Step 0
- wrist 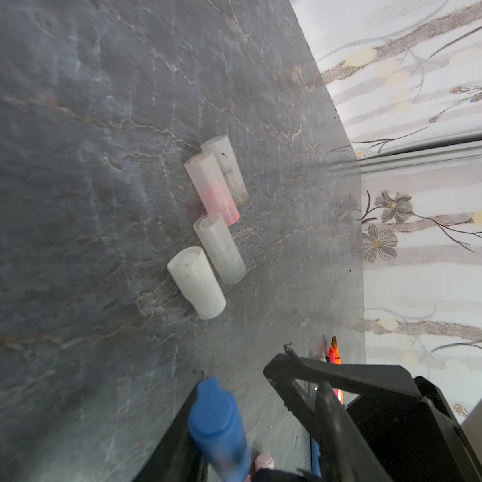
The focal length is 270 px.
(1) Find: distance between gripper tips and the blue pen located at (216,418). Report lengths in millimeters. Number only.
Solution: 28
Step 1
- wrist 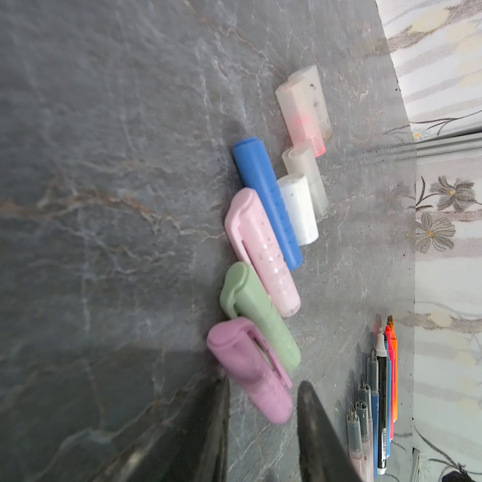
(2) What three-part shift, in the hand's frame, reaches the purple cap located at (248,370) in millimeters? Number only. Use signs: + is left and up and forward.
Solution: 5, 8, 2
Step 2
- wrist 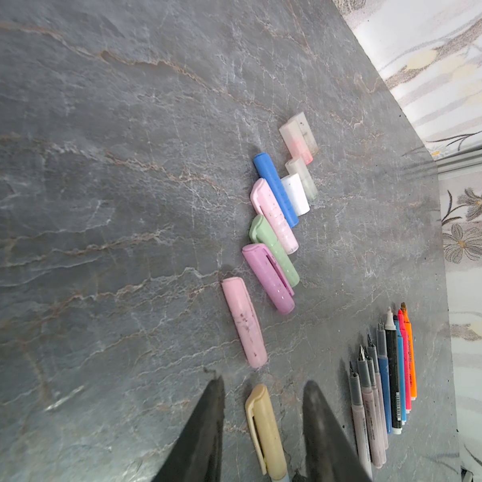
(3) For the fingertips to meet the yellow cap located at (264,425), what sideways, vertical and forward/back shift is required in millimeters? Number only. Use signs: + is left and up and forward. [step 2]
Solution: -2, -86, 39
